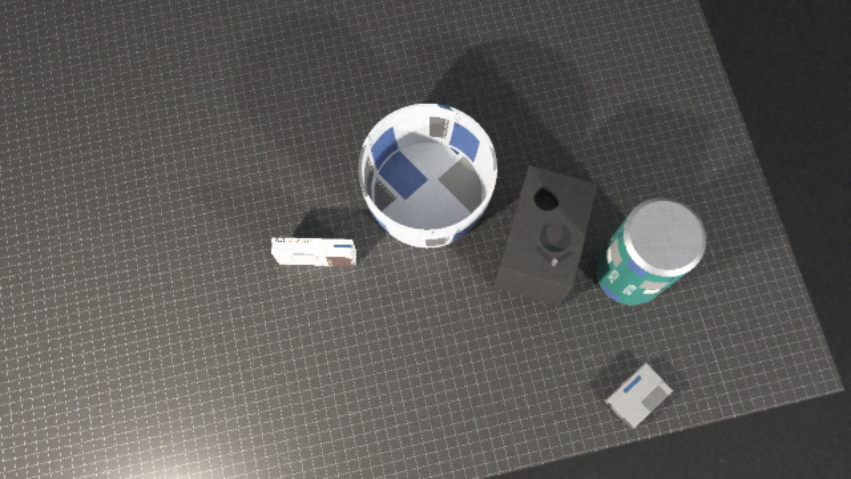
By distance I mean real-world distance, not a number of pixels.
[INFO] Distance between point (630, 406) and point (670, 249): 16 cm
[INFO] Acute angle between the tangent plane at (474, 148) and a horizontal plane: 84°
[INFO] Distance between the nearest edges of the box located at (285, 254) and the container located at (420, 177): 3 cm
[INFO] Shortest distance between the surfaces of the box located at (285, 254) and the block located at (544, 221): 13 cm
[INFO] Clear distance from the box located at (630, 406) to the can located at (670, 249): 5 cm
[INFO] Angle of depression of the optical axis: 74°
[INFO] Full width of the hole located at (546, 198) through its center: 2 cm
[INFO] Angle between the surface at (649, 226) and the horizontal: 0°
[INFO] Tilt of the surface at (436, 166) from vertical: 90°
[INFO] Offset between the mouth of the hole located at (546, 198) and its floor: 2 cm
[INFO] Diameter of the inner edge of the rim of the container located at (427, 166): 12 cm
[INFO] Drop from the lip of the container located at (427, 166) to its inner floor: 7 cm
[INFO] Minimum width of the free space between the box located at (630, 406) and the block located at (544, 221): 9 cm
